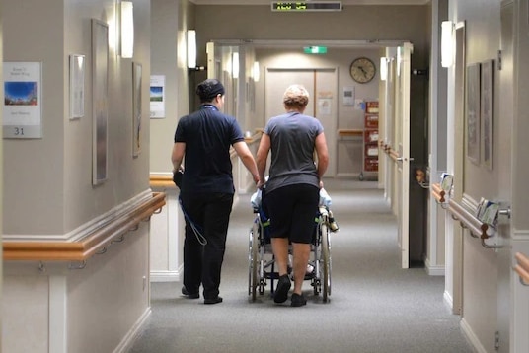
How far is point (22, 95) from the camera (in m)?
7.122
